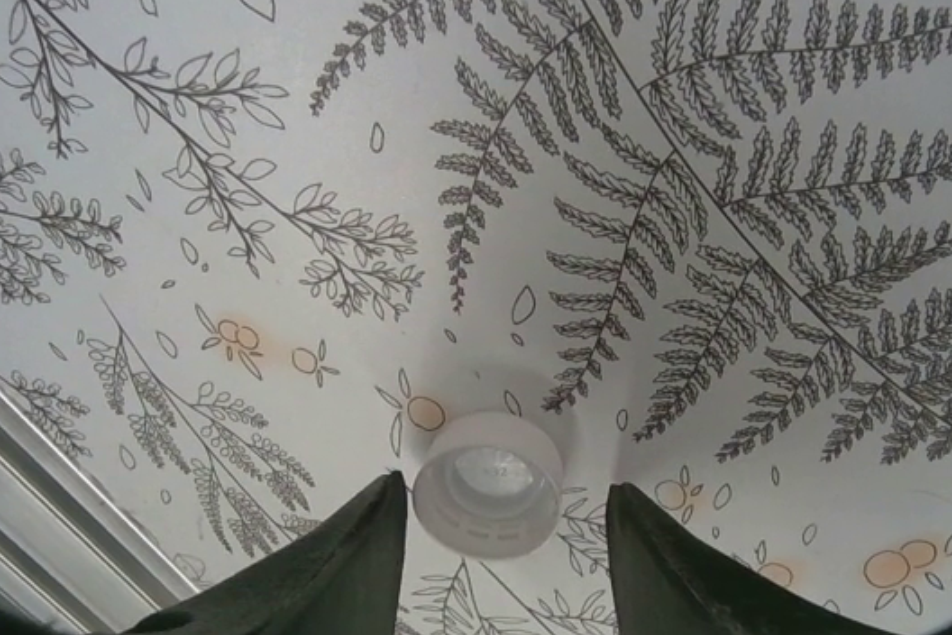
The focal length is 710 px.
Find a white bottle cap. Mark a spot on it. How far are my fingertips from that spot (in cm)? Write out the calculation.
Where the fingertips would meet: at (505, 492), depth ≈ 14.9 cm
White bottle cap: at (487, 486), depth ≈ 15.6 cm
Ahead = object depth - fingertip depth = 15.6 - 14.9 = 0.7 cm
Right of the fingertips ≈ -0.4 cm
Down from the fingertips ≈ -0.1 cm
Distance = √(ahead² + right² + down²) = √(0.7² + (-0.4)² + (-0.1)²) = 0.8 cm
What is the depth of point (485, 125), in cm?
12.1
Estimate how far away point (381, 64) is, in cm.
11.9
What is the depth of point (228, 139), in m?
0.13
